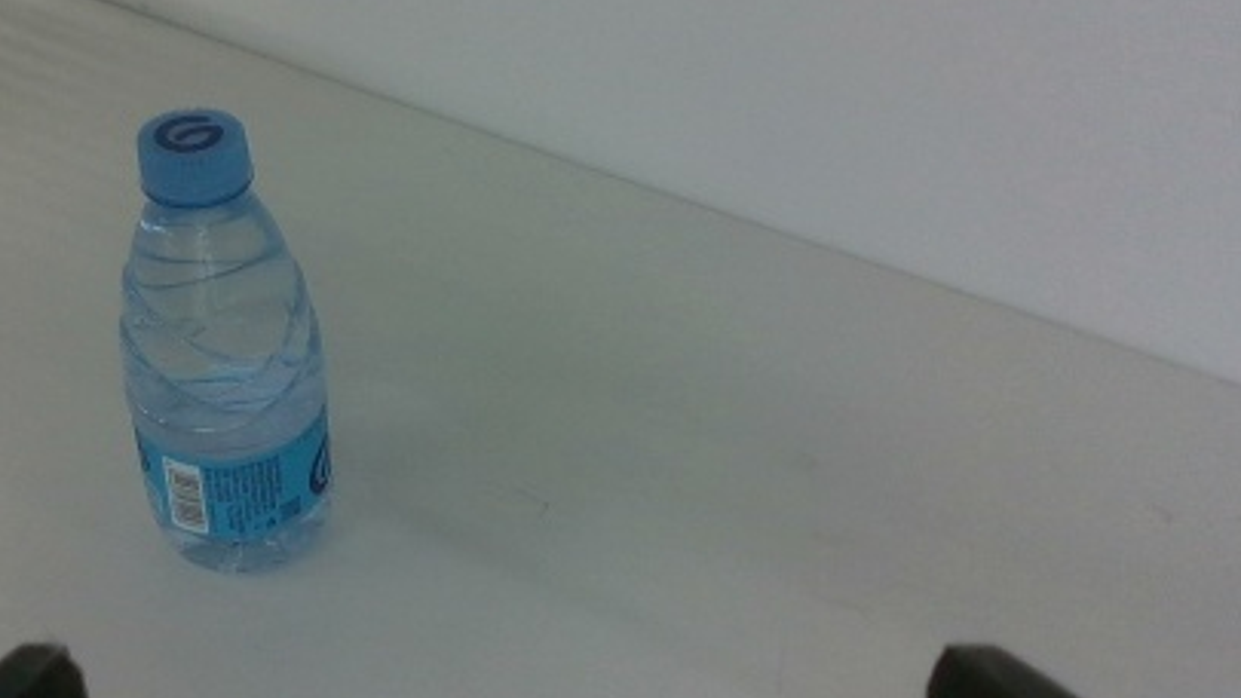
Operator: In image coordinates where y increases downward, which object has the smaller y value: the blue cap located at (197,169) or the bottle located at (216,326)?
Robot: the blue cap
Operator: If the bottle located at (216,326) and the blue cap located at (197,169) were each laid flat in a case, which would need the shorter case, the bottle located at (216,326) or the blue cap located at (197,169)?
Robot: the blue cap
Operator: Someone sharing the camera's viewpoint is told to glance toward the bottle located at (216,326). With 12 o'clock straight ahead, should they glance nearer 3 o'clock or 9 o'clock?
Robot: 9 o'clock
